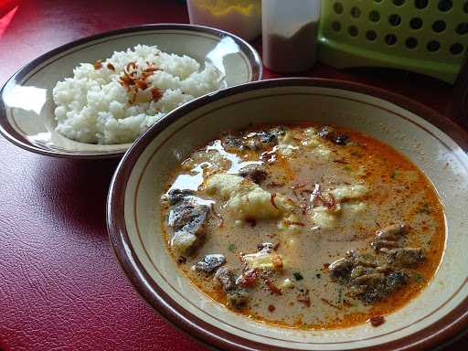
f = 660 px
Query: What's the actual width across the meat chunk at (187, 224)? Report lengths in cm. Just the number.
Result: 2.1
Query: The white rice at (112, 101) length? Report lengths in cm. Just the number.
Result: 12.6
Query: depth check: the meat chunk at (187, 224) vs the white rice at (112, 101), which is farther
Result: white rice
